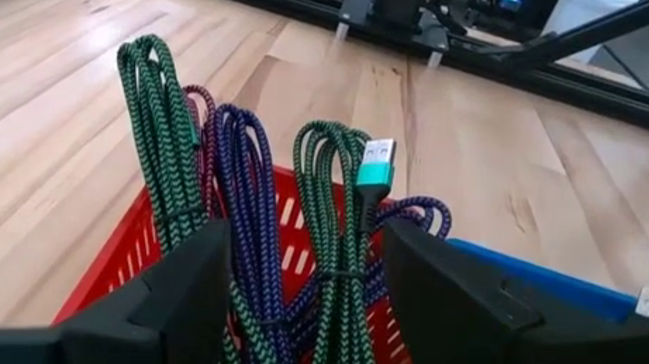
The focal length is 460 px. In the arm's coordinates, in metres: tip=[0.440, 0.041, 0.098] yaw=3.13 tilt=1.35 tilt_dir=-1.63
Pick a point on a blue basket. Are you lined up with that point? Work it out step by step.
Blue basket: pixel (610, 304)
Going straight down, the gripper lands at: (273, 339)
Gap right in the picture ~ 0.139 m
Gap up in the picture ~ 0.041 m
Picture right, in the arm's axes = (cos(yaw), sin(yaw)) = (cos(3.13), sin(3.13)) = (-1.000, 0.012)
Picture up, in the arm's axes = (-sin(yaw), cos(yaw)) = (-0.012, -1.000)
Move = gap right * picture right + gap up * picture up = 0.139 * (-1.000, 0.012) + 0.041 * (-0.012, -1.000) = (-0.139, -0.039) m
Goal = tip + move = (0.440, 0.041) + (-0.139, -0.039) = (0.301, 0.002) m
Distance to move = sqrt((-0.139)**2 + (-0.039)**2) = 0.144 m
Lined up (within 0.02 m)? 0.144 >= 0.02, so no
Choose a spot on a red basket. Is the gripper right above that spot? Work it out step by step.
Red basket: pixel (131, 250)
Going straight down, the gripper lands at: (273, 339)
Gap right in the picture ~ -0.048 m
Gap up in the picture ~ 0.039 m
Picture right, in the arm's axes = (cos(yaw), sin(yaw)) = (cos(3.13), sin(3.13)) = (-1.000, 0.012)
Picture up, in the arm's axes = (-sin(yaw), cos(yaw)) = (-0.012, -1.000)
Move = gap right * picture right + gap up * picture up = -0.048 * (-1.000, 0.012) + 0.039 * (-0.012, -1.000) = (0.048, -0.040) m
Goal = tip + move = (0.440, 0.041) + (0.048, -0.040) = (0.488, 0.001) m
Distance to move = sqrt(0.048**2 + (-0.040)**2) = 0.062 m
Lined up (within 0.02 m)? 0.062 >= 0.02, so no
